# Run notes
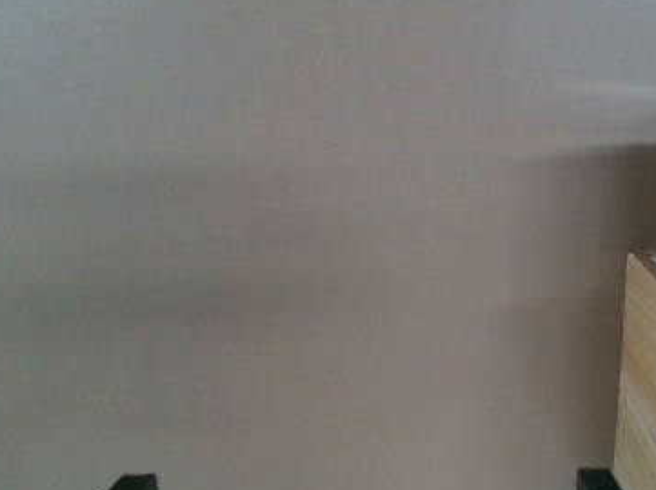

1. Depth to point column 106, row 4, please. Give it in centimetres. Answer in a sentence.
The depth is 53.8 cm.
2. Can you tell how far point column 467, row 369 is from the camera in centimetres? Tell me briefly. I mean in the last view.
58.4 cm or so.
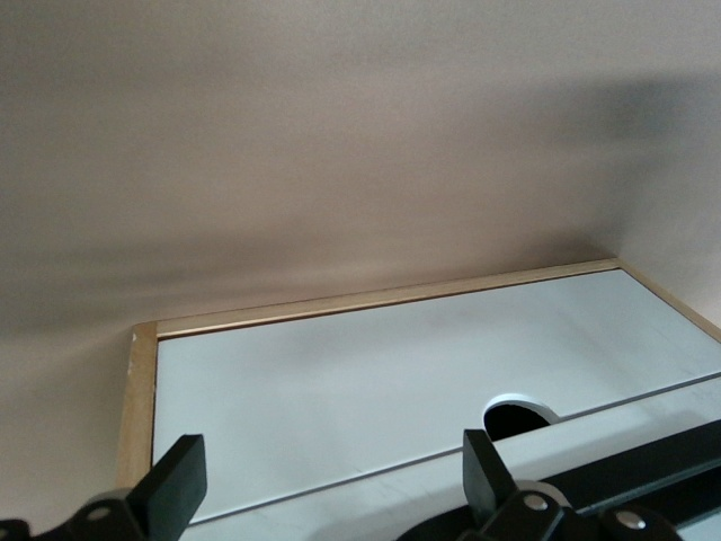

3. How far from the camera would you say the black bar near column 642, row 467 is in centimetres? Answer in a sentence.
It's 17.9 cm away.
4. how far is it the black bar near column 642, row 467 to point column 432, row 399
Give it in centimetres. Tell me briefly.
Around 9.0 cm, point to point.
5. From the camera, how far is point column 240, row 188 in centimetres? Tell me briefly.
Maybe 20.4 cm.
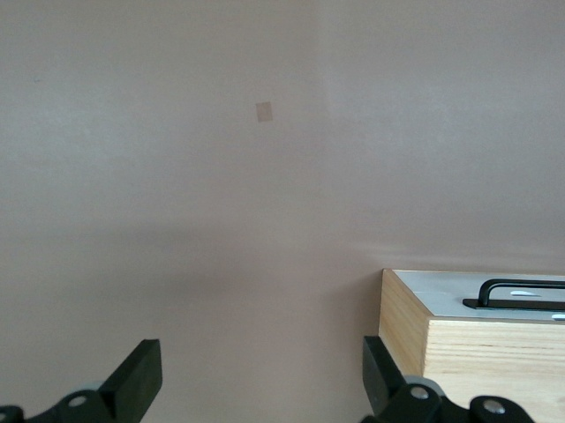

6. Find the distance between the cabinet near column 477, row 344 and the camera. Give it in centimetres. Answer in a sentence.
It's about 40.8 cm away.
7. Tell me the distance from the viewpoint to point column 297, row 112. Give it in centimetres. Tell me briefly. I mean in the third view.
Depth: 54.7 cm.
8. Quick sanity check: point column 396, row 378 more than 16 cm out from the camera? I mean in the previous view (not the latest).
yes
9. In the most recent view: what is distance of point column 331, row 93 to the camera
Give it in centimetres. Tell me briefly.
Looks like 54.2 cm.
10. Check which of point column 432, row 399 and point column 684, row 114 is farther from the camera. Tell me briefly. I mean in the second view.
Looks like point column 684, row 114.
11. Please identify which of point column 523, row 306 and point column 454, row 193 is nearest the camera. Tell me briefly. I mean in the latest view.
point column 523, row 306
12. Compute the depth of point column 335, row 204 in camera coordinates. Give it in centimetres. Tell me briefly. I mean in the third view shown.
Approximately 56.5 cm.
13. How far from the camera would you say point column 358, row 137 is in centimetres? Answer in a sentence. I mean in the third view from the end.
I'd say 54.2 cm.
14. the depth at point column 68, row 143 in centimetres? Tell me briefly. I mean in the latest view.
56.0 cm.
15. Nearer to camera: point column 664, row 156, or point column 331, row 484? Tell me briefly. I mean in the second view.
Looks like point column 331, row 484.
